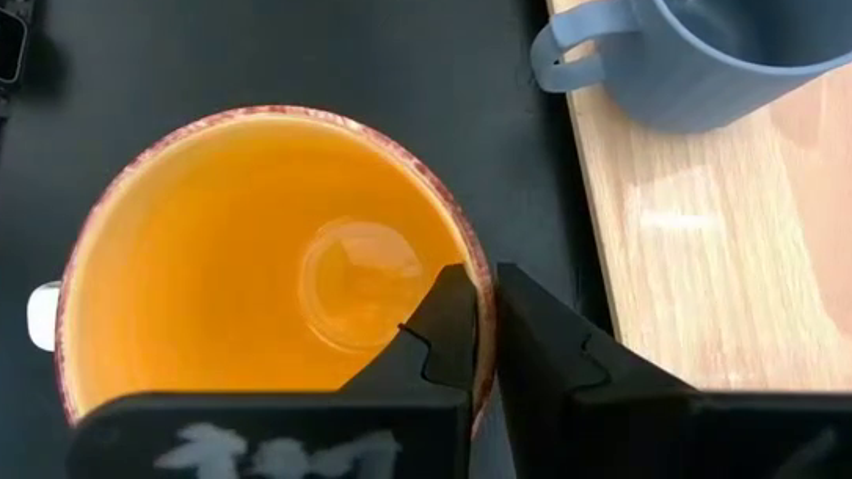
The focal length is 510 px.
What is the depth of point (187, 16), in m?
0.323
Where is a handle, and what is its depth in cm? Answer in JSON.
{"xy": [597, 18], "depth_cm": 17.8}
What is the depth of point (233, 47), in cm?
31.7
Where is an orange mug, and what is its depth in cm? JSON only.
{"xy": [273, 234], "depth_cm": 13.2}
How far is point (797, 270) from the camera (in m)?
0.236
